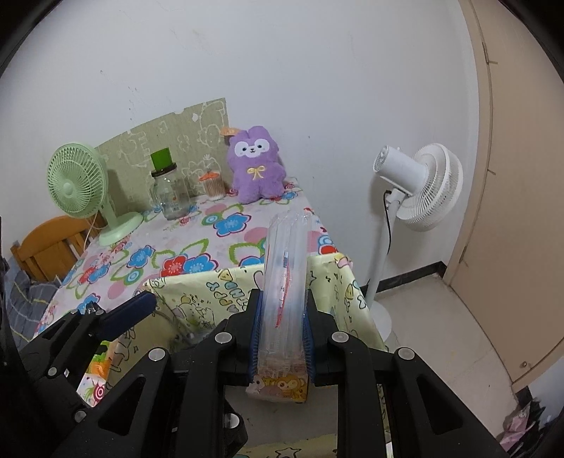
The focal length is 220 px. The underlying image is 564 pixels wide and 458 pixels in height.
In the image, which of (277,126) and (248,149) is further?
(277,126)

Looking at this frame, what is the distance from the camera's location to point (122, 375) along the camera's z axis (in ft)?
0.357

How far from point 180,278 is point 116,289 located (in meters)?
0.274

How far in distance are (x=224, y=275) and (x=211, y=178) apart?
41.6 centimetres

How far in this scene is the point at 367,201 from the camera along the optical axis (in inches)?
29.53

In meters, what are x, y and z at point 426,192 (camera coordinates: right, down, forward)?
(0.401, -0.134, 0.489)

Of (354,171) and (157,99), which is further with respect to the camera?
(354,171)

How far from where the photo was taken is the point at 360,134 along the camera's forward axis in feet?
1.997

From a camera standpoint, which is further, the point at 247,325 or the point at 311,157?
the point at 311,157

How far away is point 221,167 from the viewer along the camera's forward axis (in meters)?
0.616

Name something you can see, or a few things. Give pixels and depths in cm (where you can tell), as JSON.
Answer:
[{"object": "long clear plastic packet", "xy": [285, 253]}, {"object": "purple plush animal", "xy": [255, 165], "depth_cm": 50.6}, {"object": "wooden chair", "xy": [46, 242]}, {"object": "white floor fan", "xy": [419, 186], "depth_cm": 51.4}]

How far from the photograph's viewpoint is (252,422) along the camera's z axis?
0.145 metres

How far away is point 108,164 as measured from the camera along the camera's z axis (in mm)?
524

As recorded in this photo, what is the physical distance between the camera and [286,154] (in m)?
0.623

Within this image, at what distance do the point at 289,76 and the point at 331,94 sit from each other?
0.443 feet

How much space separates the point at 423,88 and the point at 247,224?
783 millimetres

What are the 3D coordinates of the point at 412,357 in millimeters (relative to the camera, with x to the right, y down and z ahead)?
(49, 43, 61)

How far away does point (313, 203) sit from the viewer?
72.6 centimetres
